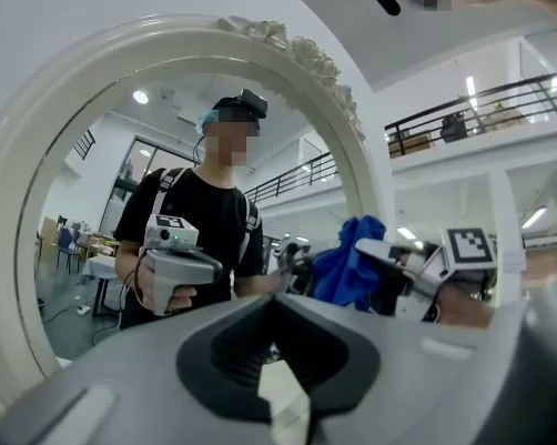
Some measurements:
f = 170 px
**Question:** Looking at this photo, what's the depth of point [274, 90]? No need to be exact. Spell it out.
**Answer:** twenty-three centimetres

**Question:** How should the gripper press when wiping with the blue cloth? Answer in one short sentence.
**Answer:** Press gently and evenly so the hard gripper doesn't scratch the surface.

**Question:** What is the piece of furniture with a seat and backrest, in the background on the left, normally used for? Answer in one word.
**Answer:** Sitting

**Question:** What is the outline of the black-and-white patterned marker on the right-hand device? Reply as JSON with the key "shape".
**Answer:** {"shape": "square"}

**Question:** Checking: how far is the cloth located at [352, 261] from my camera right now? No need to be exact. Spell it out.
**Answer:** twenty-four centimetres

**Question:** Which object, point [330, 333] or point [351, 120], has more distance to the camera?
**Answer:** point [351, 120]

